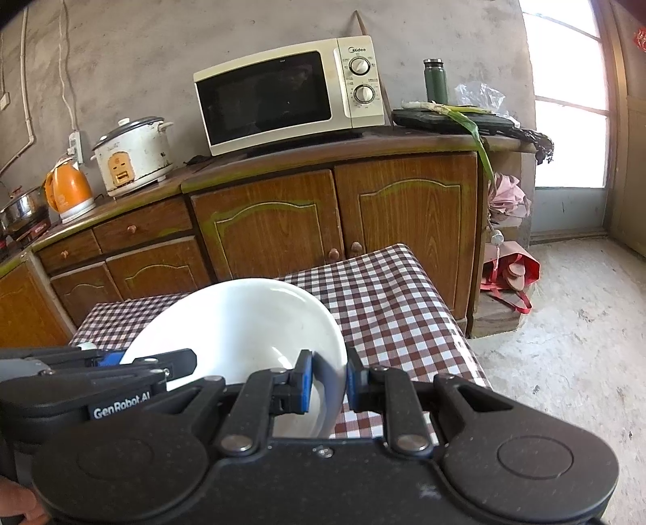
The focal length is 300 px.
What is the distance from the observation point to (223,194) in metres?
0.69

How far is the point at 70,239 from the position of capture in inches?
29.06

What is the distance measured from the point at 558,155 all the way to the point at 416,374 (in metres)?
1.68

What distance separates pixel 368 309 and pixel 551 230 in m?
1.61

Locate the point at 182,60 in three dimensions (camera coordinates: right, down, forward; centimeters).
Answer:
(-57.1, -89.0, 85.4)

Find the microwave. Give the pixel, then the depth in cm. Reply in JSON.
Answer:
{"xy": [289, 95], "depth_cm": 63.0}

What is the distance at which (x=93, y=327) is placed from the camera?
618mm

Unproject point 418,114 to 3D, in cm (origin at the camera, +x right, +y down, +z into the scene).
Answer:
(24.4, -43.8, 66.8)

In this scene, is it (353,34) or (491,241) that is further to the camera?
(353,34)

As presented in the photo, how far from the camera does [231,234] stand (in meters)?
0.75

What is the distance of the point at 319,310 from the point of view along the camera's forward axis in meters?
0.15

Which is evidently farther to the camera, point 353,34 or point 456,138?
point 353,34

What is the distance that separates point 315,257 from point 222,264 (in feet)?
0.85

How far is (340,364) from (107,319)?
31.17 inches

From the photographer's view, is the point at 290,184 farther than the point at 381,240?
No

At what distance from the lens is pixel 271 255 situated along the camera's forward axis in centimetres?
78.4

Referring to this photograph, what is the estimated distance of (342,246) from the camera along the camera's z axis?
2.525 ft

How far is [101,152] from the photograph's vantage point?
70.0 centimetres
